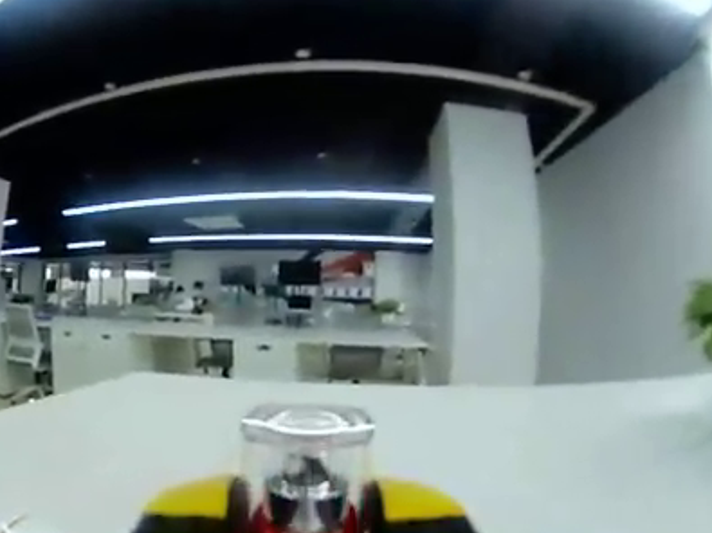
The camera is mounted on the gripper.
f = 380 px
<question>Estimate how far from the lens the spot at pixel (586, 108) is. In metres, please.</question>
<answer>2.52</answer>
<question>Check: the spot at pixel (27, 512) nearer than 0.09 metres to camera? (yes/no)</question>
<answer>No</answer>
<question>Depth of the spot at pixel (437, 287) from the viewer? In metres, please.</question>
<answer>3.01</answer>
